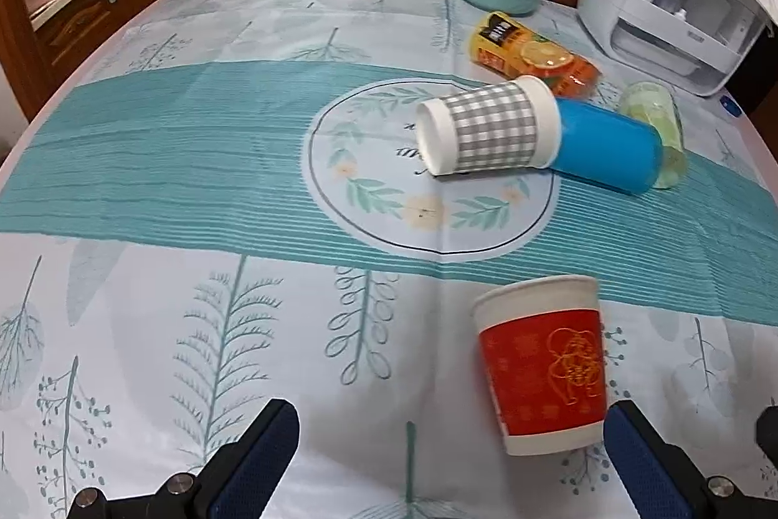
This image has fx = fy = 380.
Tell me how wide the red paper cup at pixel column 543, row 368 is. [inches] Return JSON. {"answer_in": 2.2}
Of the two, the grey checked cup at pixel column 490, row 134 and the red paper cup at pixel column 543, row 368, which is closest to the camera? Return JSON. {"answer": "red paper cup"}
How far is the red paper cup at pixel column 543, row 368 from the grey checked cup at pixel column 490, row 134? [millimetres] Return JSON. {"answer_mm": 151}
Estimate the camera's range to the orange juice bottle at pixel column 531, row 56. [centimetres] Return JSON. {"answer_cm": 30.0}
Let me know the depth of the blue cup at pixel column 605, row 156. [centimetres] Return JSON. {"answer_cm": 25.8}
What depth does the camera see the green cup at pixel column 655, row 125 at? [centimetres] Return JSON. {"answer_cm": 28.3}
